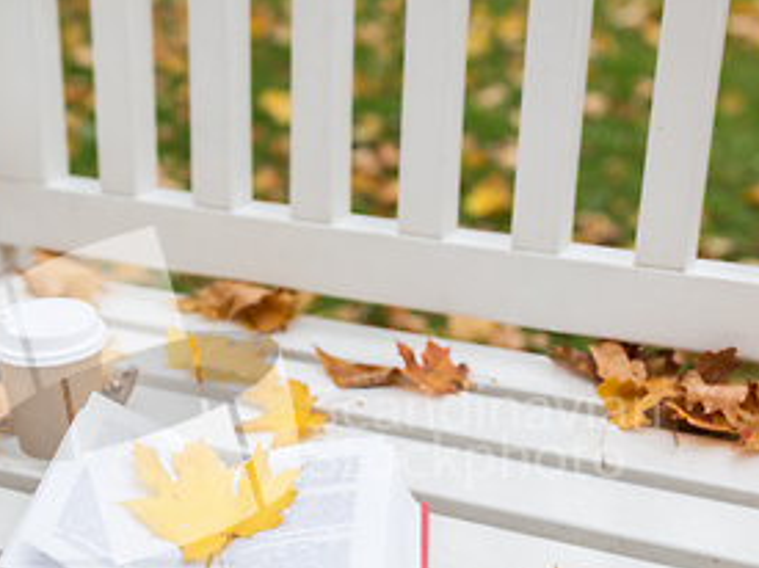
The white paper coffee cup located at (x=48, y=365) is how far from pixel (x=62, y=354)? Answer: 0.012 m.
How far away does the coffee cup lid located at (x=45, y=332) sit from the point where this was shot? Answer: 1.109 m.
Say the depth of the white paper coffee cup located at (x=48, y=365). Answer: 1.106 m.
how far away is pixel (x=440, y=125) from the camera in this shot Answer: 1.287 m.
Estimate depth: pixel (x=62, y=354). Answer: 1.108 m.
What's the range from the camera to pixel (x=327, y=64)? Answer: 1.300 m.
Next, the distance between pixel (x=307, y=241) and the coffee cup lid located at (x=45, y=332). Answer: 0.333 m.
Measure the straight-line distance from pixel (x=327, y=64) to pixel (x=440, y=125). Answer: 0.105 m.
